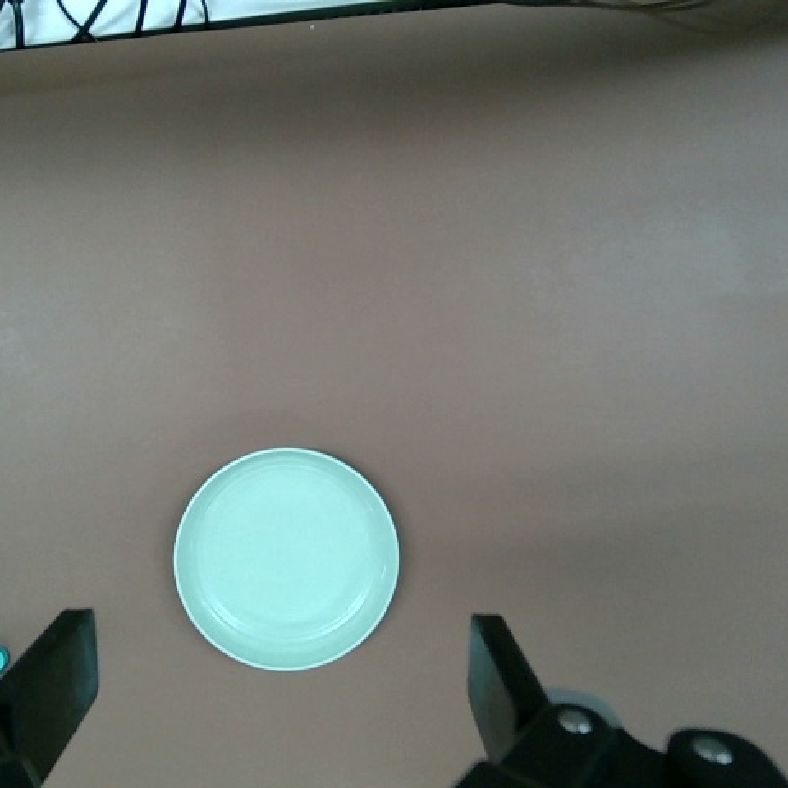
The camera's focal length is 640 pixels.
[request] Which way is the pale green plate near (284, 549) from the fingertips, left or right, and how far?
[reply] Close to 27 millimeters left.
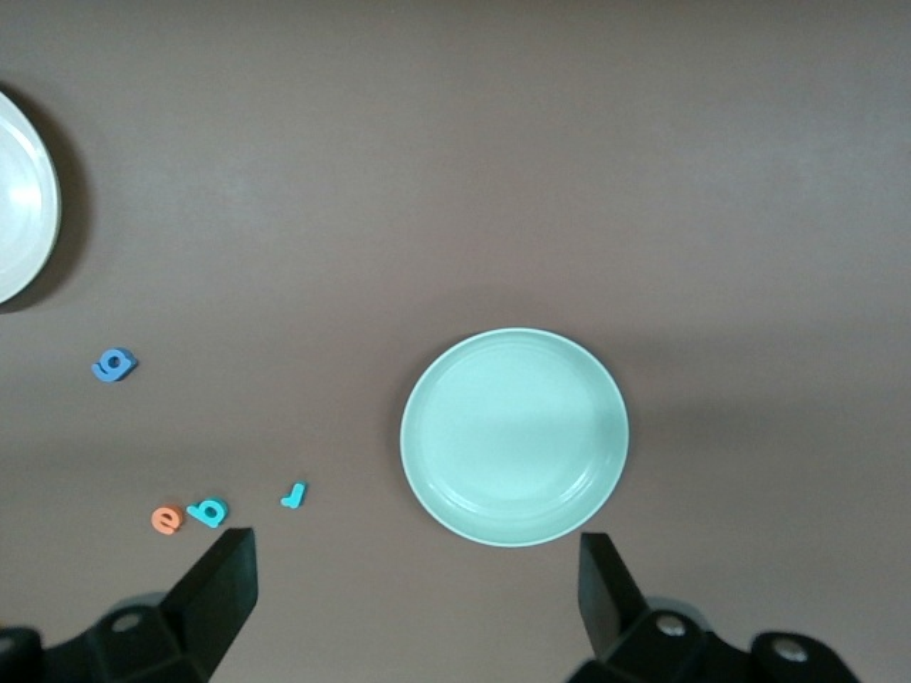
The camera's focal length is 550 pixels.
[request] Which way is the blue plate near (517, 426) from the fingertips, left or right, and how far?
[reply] Close to 66 millimeters right.
